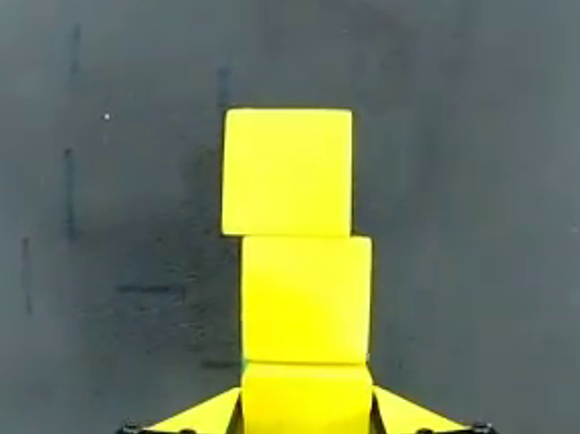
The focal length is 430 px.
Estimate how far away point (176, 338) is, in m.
0.19
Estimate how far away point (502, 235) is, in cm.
18.5
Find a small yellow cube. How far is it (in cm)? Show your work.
Location: (306, 285)
Endpoints: (243, 299), (368, 302)
Span in the image = √((368 - 243)² + (302 - 299)²) = 125 px
Actual span ≈ 2.8 cm
Depth = focal length × actual span / span in the image = 430 × 2.8 / 125 = 9.6 cm
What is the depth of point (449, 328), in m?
0.19
